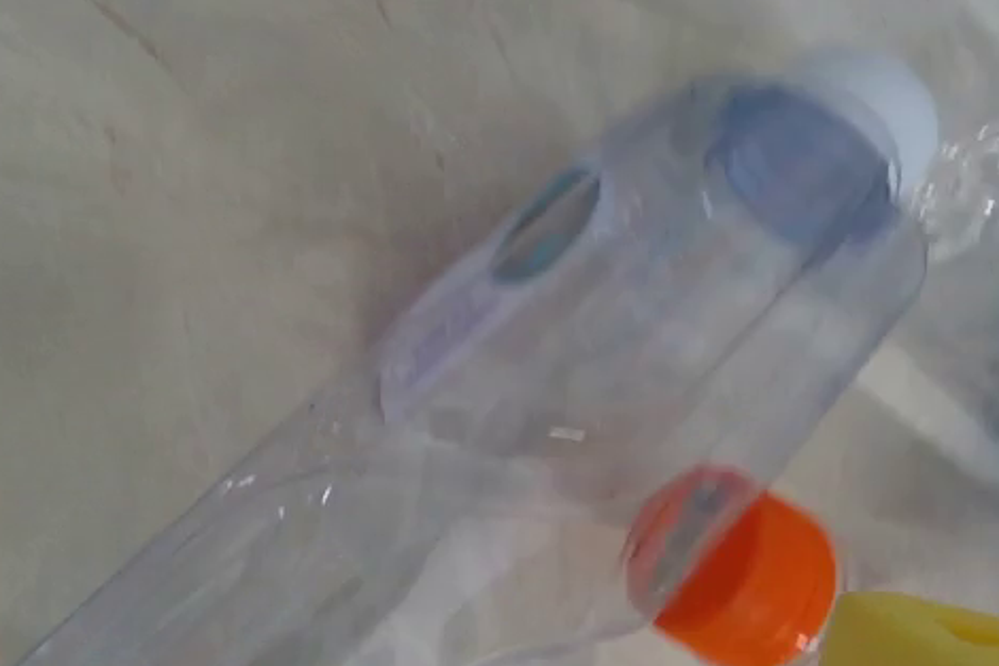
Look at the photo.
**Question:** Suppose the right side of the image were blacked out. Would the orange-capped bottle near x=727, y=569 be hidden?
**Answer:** yes

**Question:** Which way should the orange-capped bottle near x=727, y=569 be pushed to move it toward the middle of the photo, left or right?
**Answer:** left

